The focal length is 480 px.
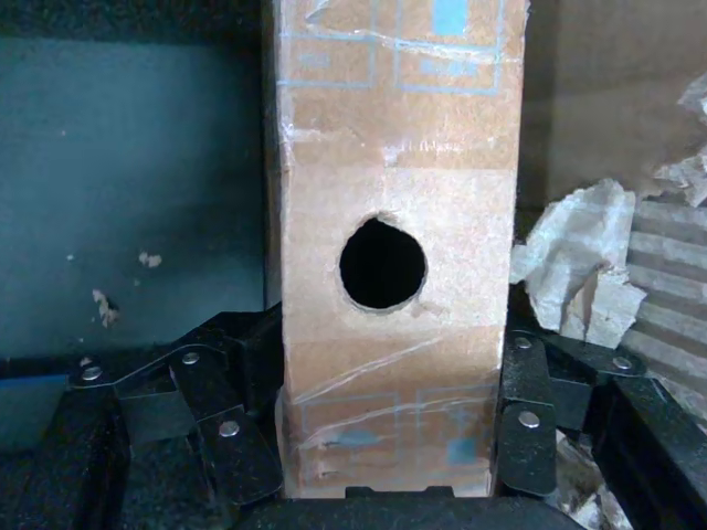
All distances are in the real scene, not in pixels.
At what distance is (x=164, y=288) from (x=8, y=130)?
107 mm

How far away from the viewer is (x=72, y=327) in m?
0.26

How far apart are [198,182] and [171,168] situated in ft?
0.05

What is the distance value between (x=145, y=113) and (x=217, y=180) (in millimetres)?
48

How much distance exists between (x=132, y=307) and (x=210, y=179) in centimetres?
8.4

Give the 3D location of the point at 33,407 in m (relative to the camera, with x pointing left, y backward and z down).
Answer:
(0.176, -0.257, 0.078)

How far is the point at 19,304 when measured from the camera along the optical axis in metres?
0.25

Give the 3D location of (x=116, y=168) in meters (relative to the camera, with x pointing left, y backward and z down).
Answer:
(0.122, -0.245, -0.050)

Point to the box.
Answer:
[390,167]

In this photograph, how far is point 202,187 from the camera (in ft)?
0.85

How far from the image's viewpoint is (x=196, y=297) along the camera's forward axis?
10.73 inches

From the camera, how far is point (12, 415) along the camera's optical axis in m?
0.26

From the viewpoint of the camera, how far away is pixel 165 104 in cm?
24.3

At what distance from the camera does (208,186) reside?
0.26 meters

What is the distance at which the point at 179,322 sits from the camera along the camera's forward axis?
27.4 centimetres
